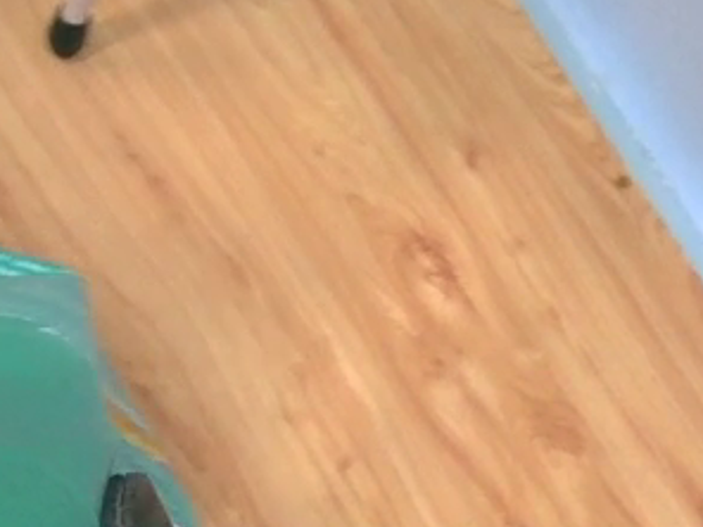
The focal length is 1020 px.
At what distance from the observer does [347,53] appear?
59.8 cm

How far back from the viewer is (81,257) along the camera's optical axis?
1.639 feet

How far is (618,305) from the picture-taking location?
25.07 inches

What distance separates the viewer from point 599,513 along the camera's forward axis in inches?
23.44

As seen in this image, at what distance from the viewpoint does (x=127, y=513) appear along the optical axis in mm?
119

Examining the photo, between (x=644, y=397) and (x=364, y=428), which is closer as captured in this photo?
(x=364, y=428)

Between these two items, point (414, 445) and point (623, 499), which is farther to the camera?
point (623, 499)

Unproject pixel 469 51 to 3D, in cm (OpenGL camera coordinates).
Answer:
(6.4, 12.2, -63.5)

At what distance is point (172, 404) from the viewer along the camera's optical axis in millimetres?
501

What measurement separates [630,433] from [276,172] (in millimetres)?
253

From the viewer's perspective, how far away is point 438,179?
603 mm

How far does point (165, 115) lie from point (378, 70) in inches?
5.21

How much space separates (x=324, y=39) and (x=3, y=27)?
0.180 m

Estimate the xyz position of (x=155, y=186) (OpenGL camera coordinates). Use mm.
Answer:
(-102, 40, -527)

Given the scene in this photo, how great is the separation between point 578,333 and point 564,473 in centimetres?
8.2

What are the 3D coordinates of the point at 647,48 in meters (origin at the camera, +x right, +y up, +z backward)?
(0.166, 0.123, -0.655)

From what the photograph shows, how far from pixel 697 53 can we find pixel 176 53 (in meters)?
0.294

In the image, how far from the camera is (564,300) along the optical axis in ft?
2.034

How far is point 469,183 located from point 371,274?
0.085m

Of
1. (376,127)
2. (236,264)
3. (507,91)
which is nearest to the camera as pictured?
(236,264)

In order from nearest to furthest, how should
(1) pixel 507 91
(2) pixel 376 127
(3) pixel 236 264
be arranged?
(3) pixel 236 264
(2) pixel 376 127
(1) pixel 507 91

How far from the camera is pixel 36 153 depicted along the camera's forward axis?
1.648 feet
